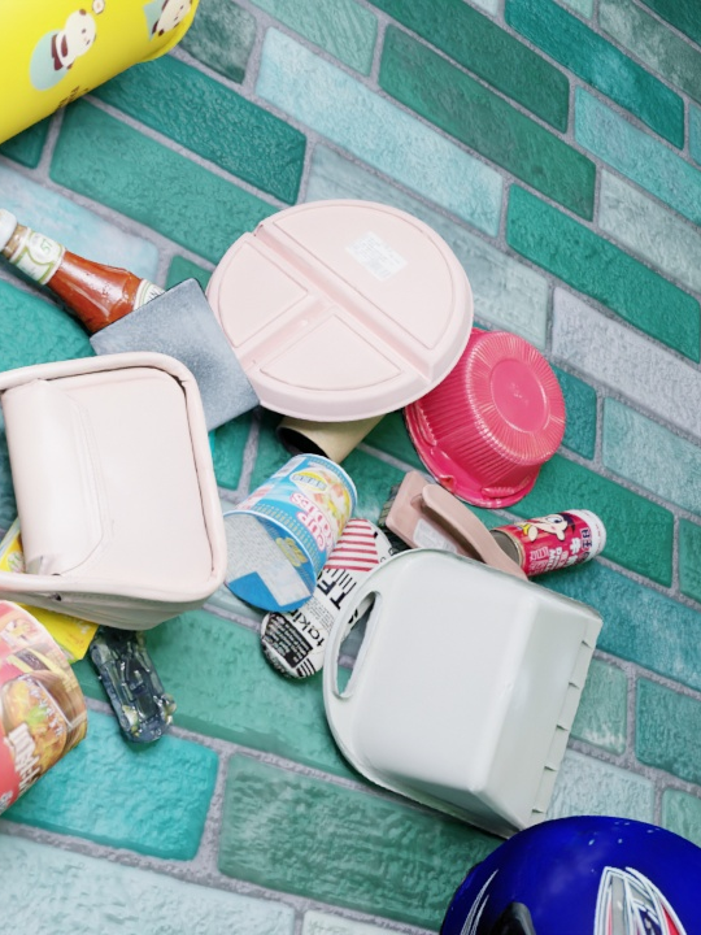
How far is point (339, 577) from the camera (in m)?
0.97
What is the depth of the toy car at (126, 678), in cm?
88.0
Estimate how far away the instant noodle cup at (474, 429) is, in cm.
115.5
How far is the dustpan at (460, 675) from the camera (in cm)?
102.3
